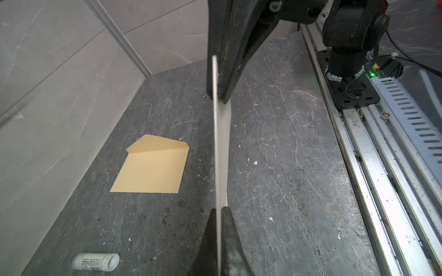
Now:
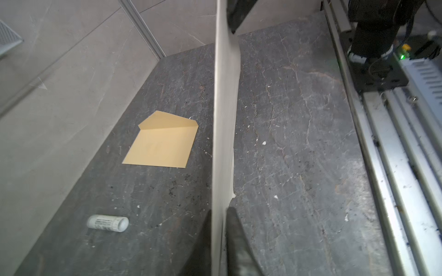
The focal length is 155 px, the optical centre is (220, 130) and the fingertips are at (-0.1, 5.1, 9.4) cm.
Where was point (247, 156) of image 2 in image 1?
[240, 177]
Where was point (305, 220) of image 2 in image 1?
[300, 241]
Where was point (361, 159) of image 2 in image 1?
[347, 175]
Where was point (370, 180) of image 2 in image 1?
[356, 195]
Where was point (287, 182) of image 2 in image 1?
[280, 203]
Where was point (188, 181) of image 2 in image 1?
[182, 207]
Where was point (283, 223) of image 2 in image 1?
[280, 246]
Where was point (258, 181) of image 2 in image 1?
[253, 203]
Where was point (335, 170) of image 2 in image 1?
[324, 187]
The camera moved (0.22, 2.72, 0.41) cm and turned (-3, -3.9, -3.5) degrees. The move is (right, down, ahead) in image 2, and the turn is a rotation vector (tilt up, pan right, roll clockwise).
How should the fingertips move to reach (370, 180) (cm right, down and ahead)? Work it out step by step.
Match in image 1: (356, 195)
Lens distortion: small
Corrected for the turn = (356, 195) rotated by (3, 3.9, 3.5) degrees = (368, 198)
Disparity in y = 198 - 180 = 18 px
Pixels from centre = 198 - 130 = 68 px
Depth = (focal length * move down - pixels from centre * move ahead) / disparity = (155 * 2.72 - 68 * 0.41) / 18 = (421.6 - 27.88) / 18 = 393.72 / 18 = 21.9 cm
Right of the camera ~ 21.2 cm
Down from the camera ~ 6.6 cm
From the fingertips = (right, down, depth) - fingertips = (21.2, 6.6, 21.9) - (-0.1, 5.1, 9.4) = (21.3, 1.5, 12.5) cm
Between the fingers? no
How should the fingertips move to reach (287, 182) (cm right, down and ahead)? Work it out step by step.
Match in image 1: (280, 203)
Lens distortion: small, but non-square pixels can throw off triangulation
Estimated depth ~ 25.6 cm
Right of the camera ~ 11.0 cm
Down from the camera ~ 8.1 cm
From the fingertips = (right, down, depth) - fingertips = (11.0, 8.1, 25.6) - (-0.1, 5.1, 9.4) = (11.1, 3.0, 16.2) cm
Between the fingers? no
